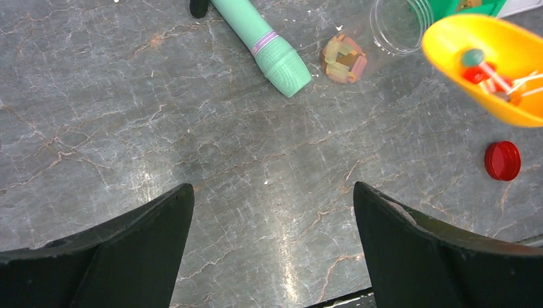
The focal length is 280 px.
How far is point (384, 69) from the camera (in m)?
0.389
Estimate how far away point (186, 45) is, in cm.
31.1
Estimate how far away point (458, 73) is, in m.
0.209
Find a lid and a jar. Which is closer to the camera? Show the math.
Lid: at (502, 156), depth ~ 44.1 cm
Jar: at (380, 38), depth ~ 25.5 cm
Compare the depths: 25.5 < 44.1
Closer: jar
